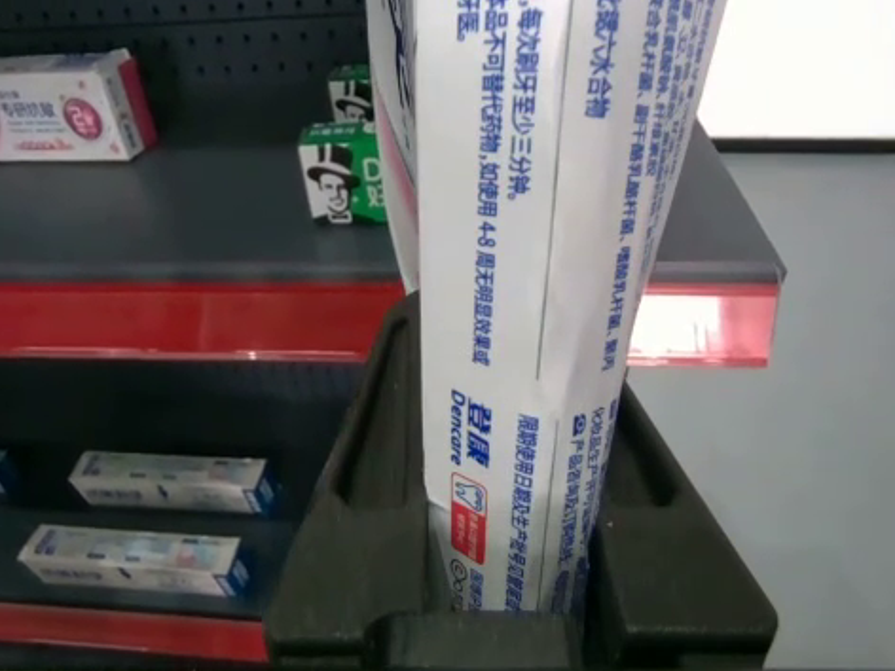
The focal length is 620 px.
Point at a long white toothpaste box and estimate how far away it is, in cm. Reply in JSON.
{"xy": [171, 563], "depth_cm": 60.9}
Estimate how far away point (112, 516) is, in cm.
70.5
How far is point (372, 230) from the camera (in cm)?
34.9
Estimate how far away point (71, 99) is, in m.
0.426
